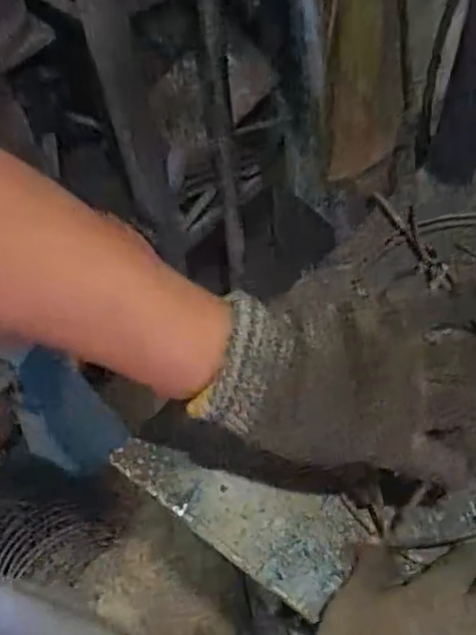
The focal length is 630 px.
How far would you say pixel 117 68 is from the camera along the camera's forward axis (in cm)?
131.3

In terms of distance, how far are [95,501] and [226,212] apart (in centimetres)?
69.3

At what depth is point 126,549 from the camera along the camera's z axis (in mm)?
1346

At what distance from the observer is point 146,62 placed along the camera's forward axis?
1342 millimetres

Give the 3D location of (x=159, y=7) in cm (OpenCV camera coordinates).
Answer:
(-11.6, -48.2, 120.4)

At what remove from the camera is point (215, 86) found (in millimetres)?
1338

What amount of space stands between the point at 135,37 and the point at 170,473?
102.5cm

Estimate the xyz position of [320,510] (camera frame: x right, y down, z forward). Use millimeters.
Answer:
(58, 140, 430)

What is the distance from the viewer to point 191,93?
1.352 meters

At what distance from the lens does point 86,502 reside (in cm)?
137.5

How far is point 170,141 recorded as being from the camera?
53.90 inches

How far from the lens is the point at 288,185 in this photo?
1.452 m

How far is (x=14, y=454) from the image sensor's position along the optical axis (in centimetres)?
138.9

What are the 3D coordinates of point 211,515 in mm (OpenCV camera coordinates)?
(-19, 142, 432)
